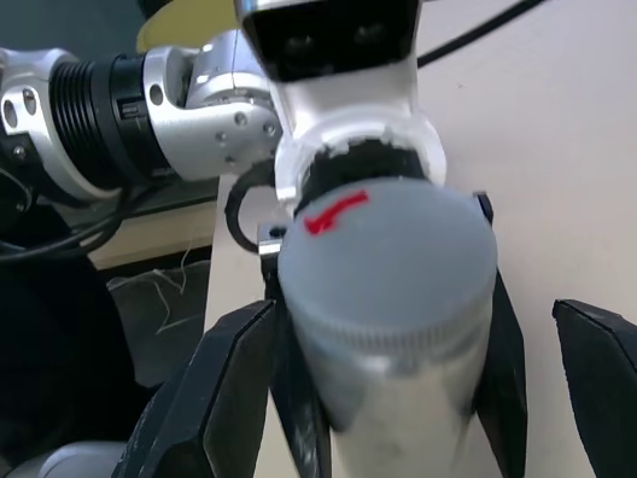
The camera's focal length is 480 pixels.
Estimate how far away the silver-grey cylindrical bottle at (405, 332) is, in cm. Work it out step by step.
True size ≈ 4.8 cm
Edges: (308, 365), (492, 304)
Size in the image = √((492 - 308)² + (365 - 304)²) = 194 px
Depth = focal length · true size / size in the image = 480 · 4.8 / 194 = 11.9 cm
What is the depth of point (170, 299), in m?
1.17
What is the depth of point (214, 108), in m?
0.20
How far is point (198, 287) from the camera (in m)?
1.19
